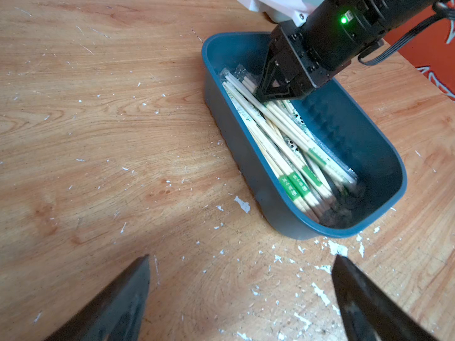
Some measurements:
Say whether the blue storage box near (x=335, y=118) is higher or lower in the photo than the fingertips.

The blue storage box near (x=335, y=118) is higher in the photo.

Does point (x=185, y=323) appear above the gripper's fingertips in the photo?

No.

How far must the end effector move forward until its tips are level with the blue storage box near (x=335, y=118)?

Looks like 20.7 cm.

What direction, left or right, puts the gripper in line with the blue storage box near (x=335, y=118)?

Easy: right.

